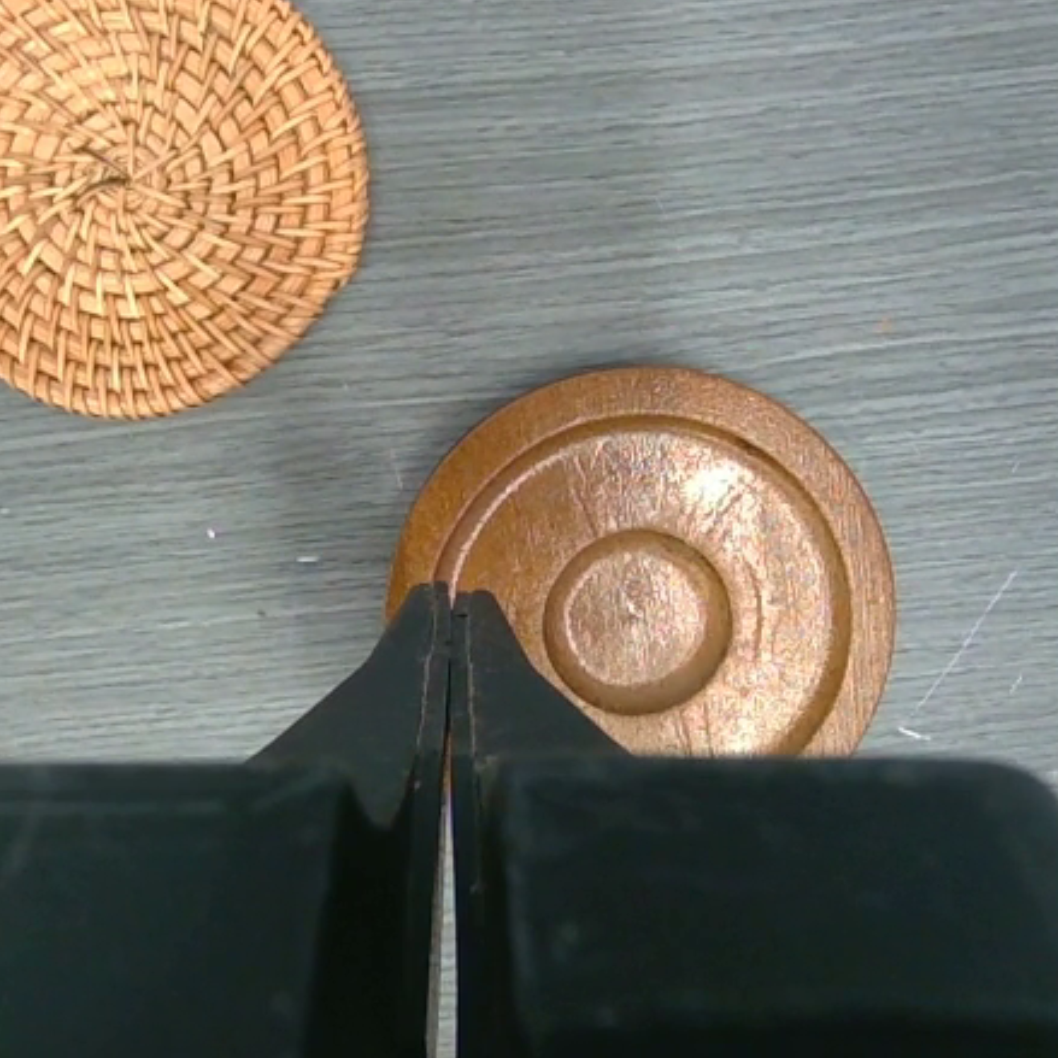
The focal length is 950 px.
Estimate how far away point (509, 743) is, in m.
0.084
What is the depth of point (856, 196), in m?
0.203
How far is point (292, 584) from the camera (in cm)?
20.8
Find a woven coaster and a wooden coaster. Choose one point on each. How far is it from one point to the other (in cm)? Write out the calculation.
Woven coaster: at (126, 172), depth ≈ 19.3 cm
Wooden coaster: at (683, 557), depth ≈ 20.4 cm
Gap across the image ≈ 14.1 cm
Depth gap = 20.4 − 19.3 = 1.1 cm
Straight-line distance = √(gap across the image² + depth gap²) = √(14.1² + 1.1²) = 14.1 cm
